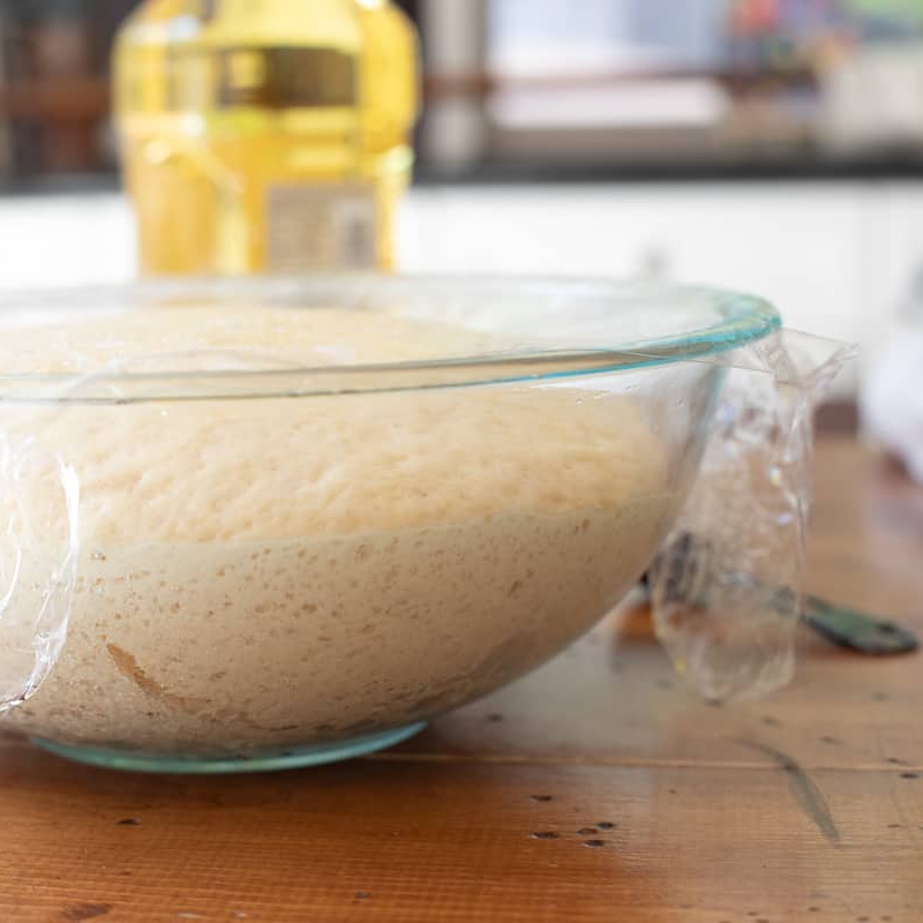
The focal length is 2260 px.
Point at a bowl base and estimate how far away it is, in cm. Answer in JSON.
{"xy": [232, 763], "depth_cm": 56.7}
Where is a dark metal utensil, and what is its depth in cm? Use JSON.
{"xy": [810, 610], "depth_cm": 71.1}
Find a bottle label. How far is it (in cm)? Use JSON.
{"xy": [320, 227], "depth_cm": 101.0}
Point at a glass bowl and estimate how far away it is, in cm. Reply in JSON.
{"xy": [200, 501], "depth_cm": 50.5}
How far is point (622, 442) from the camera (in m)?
0.54
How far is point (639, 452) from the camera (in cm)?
54.8
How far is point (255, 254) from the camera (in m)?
1.02
